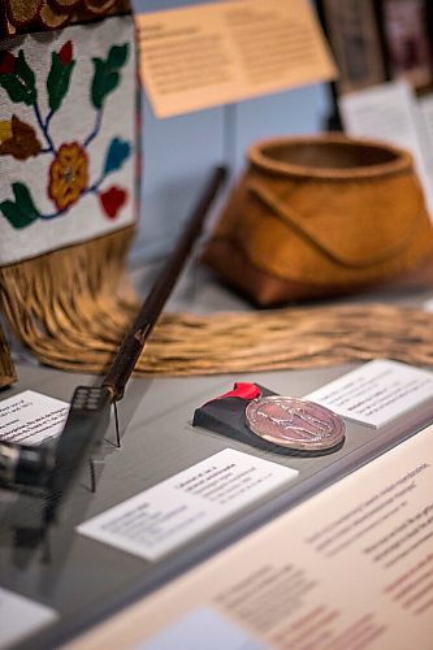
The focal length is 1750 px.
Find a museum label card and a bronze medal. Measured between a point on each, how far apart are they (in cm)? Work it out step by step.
Museum label card: pixel (187, 503), depth ≈ 125.6 cm
Bronze medal: pixel (295, 423), depth ≈ 136.2 cm
Gap across the image ≈ 9.7 cm
Depth gap = 136.2 - 125.6 = 10.6 cm
Straight-line distance = √(gap across the image² + depth gap²) = √(9.7² + 10.6²) = 14.4 cm
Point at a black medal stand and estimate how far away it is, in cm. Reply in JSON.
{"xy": [238, 427], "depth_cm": 135.6}
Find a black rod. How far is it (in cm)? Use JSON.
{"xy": [159, 294], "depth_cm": 149.4}
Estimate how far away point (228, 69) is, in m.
1.73
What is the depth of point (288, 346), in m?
1.53
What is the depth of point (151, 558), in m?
1.20
